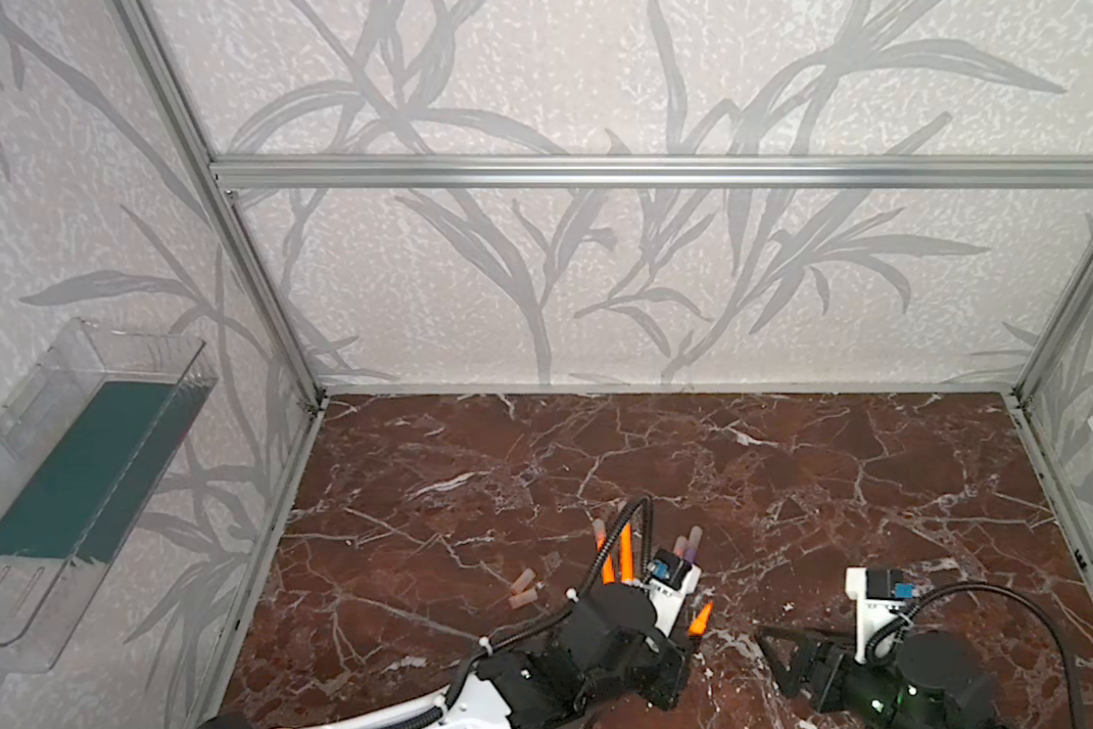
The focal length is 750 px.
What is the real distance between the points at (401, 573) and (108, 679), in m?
0.34
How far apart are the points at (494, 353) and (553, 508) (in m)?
0.30
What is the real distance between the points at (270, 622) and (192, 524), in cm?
16.0
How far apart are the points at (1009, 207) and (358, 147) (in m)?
0.87
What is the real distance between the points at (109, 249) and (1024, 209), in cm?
113.7
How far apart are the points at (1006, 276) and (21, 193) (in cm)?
120.3
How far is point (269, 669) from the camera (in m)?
0.94
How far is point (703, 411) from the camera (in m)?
1.22
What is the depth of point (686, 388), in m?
1.27
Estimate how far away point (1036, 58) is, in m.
0.89
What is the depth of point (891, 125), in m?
0.95
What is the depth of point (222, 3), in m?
0.83
